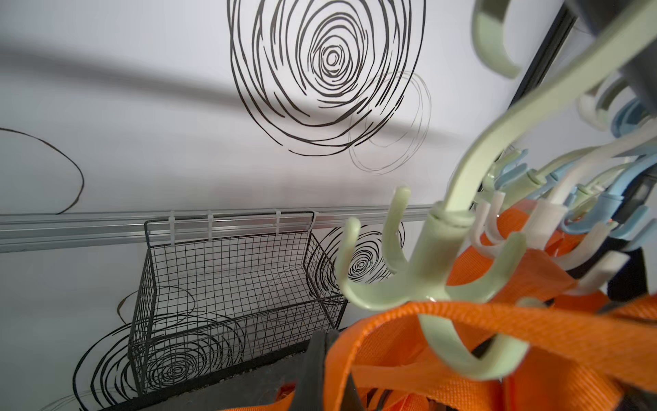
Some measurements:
### How far away from the viewer does point 131,112 sit?
around 282 mm

### How far away from the viewer does point 521,65 sit?
around 541 mm

### How far away from the viewer does point 285,203 sit?
around 444 mm

### How far away from the viewer does point 187,23 sit?
around 262 mm

### How far away from the viewer does point 314,111 sit?
around 380 mm

### How far away from the viewer does point 104,33 sit?
around 240 mm

### Quick one: depth of point 445,282?
around 96 mm

### Tell me how far it is between point 314,111 and point 285,203.
around 166 mm

